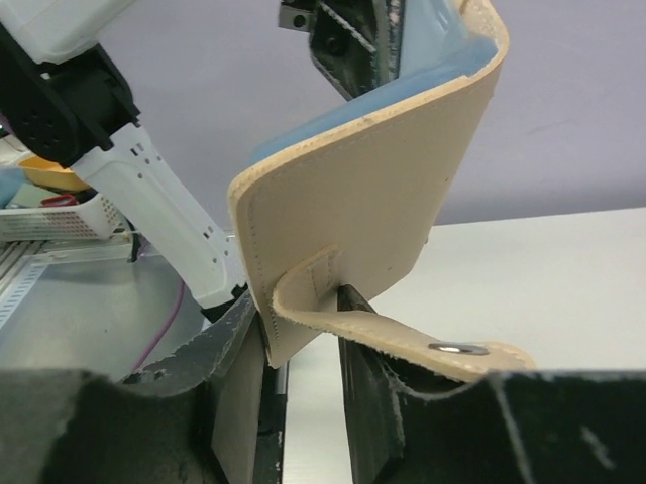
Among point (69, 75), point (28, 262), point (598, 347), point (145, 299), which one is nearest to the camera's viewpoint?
point (69, 75)

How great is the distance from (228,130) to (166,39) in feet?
0.518

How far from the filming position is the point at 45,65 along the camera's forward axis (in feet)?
1.083

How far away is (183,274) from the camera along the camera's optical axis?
1.463ft

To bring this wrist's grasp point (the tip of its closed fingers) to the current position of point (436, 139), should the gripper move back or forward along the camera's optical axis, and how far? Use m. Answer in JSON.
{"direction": "back", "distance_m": 0.047}

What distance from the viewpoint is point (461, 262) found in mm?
684

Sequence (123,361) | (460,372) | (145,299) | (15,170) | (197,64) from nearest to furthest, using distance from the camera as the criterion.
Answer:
(460,372), (123,361), (197,64), (145,299), (15,170)

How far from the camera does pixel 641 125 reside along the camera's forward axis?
2.301 ft

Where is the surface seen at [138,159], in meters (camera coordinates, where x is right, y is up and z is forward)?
(-0.169, 0.075, 0.393)

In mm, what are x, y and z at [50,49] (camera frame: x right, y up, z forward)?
(-204, 144, 316)

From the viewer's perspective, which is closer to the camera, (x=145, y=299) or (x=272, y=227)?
(x=272, y=227)

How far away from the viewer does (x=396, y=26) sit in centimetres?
15.2

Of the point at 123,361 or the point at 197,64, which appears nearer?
the point at 123,361

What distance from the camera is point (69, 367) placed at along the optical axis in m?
0.589

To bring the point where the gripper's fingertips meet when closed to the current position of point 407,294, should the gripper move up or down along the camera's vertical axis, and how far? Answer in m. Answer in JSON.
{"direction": "down", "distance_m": 0.060}

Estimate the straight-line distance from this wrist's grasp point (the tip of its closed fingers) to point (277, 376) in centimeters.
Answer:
42.5

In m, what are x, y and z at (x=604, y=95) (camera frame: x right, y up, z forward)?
(0.425, 0.223, 0.674)

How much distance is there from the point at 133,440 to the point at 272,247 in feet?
0.183

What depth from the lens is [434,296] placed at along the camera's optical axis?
0.633 metres

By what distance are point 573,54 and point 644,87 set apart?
0.419 feet

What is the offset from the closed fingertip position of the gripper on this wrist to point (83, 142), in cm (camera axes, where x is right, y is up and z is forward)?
(-19.6, 10.2, 21.2)

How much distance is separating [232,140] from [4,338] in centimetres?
47.0

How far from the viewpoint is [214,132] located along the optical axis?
708mm

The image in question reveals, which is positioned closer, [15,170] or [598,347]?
[598,347]

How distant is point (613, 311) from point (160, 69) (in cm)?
71.9

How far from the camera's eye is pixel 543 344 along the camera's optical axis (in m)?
0.551
